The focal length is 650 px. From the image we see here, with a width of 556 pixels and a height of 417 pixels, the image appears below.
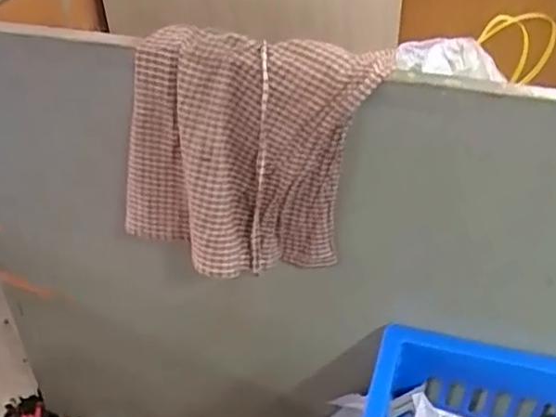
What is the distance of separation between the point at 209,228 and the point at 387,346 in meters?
0.264

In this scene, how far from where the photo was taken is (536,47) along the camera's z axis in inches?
36.75

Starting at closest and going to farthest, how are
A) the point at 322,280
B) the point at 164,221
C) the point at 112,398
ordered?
the point at 164,221 < the point at 322,280 < the point at 112,398

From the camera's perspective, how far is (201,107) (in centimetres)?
67.3

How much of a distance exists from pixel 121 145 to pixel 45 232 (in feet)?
0.715

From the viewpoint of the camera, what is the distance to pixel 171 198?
73.0 cm

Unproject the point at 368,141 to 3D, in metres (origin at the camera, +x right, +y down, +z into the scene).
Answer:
(0.093, -0.069, 0.676)

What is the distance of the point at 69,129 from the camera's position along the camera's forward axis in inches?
30.23

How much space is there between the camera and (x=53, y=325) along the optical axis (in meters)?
1.035

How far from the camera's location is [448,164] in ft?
2.320

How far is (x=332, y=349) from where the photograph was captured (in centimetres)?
93.5

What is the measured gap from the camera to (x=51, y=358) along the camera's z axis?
1112 millimetres

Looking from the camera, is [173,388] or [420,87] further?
[173,388]

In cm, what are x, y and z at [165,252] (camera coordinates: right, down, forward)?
(-15.4, 6.0, 88.9)

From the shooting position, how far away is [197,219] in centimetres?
71.0

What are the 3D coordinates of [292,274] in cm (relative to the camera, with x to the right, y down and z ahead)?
(2.0, 8.9, 87.0)

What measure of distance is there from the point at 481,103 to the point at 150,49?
34.0 cm

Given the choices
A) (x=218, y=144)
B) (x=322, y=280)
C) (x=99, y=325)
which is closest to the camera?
(x=218, y=144)

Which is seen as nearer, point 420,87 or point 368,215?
point 420,87

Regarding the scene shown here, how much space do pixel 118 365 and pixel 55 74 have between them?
21.42 inches

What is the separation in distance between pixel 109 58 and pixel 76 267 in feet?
1.189

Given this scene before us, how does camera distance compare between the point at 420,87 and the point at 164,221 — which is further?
the point at 164,221

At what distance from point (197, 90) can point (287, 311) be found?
384 mm
